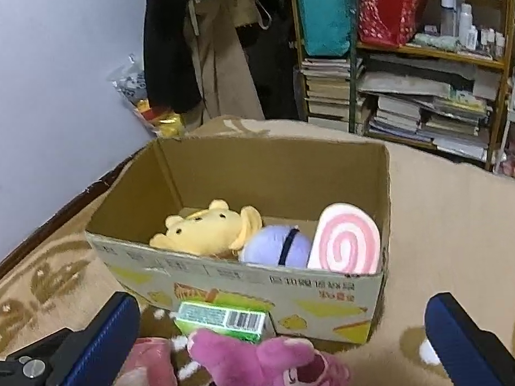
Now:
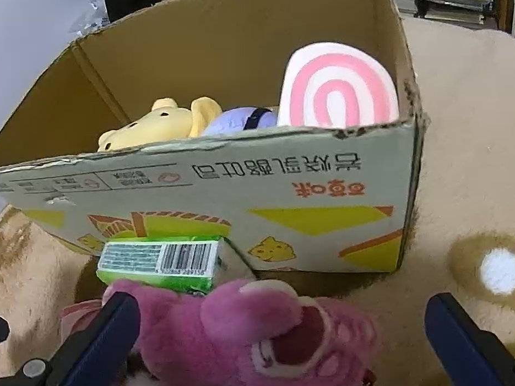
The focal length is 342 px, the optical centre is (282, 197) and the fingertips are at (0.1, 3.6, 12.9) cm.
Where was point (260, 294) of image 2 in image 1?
[296, 345]
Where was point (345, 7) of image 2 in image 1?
[360, 174]
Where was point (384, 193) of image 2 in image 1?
[364, 302]
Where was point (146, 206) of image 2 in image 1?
[225, 287]
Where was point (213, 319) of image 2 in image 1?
[266, 356]
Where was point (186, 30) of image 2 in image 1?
[246, 159]
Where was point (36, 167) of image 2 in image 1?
[152, 249]
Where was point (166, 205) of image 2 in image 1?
[240, 289]
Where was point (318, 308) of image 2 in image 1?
[321, 356]
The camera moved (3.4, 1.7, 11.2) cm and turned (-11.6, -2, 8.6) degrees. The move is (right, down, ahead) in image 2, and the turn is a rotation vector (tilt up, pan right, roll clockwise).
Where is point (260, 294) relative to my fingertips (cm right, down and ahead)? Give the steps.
Same point in image 1: (296, 345)
Lens distortion: too large to triangulate
Depth by eye ≈ 11.0 cm
Right of the camera = (x − centre x) × depth / focal length = (260 − 282) × 11.0 / 342 = -0.7 cm
Down from the camera = (y − centre y) × depth / focal length = (294 − 197) × 11.0 / 342 = 3.1 cm
From the fingertips = (right, down, depth) − fingertips = (-0.7, 3.1, 11.0) − (0.1, 3.6, 12.9) = (-0.8, -0.5, -1.9) cm
Would closing now pinch that exact spot? yes
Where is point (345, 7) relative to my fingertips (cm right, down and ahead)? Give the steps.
Same point in image 1: (360, 174)
Lens distortion: too large to triangulate
Depth by eye ≈ 18.9 cm
Right of the camera ≈ 4.0 cm
Down from the camera ≈ -12.0 cm
From the fingertips = (right, down, depth) − fingertips = (4.0, -12.0, 18.9) − (0.1, 3.6, 12.9) = (3.9, -15.6, 6.0) cm
Would closing now pinch that exact spot? no
